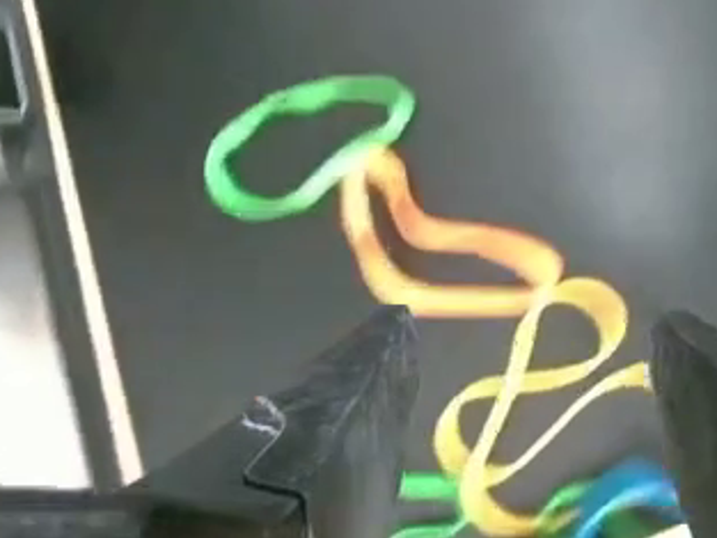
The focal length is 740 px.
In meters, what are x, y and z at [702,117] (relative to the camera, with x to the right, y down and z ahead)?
(0.094, -0.041, 0.190)

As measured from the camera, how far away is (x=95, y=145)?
29.6 cm

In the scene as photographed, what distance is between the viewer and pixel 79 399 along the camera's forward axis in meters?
0.305

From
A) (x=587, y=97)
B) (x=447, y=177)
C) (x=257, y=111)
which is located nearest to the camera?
(x=587, y=97)

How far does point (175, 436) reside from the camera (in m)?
0.285

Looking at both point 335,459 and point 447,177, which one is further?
point 447,177

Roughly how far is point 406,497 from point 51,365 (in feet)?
0.510

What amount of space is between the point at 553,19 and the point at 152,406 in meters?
0.196

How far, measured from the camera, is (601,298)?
20.6 cm

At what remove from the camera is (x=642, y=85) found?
0.197m

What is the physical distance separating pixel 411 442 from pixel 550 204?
0.286 feet

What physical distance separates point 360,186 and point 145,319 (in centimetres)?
10.2

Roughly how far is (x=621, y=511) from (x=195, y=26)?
0.212 metres

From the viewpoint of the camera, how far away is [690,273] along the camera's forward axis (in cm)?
19.4

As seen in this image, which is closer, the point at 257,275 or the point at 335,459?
the point at 335,459

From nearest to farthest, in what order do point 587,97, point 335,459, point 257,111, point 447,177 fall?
1. point 335,459
2. point 587,97
3. point 447,177
4. point 257,111

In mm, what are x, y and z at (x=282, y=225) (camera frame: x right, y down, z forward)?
(-24, -15, 257)

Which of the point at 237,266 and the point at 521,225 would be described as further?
the point at 237,266

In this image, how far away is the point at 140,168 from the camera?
286mm

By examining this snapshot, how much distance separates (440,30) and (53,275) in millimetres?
181

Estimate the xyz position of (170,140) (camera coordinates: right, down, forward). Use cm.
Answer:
(-6.6, -4.7, 27.9)

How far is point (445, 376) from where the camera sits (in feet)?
0.760

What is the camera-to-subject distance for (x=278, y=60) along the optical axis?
0.254 m
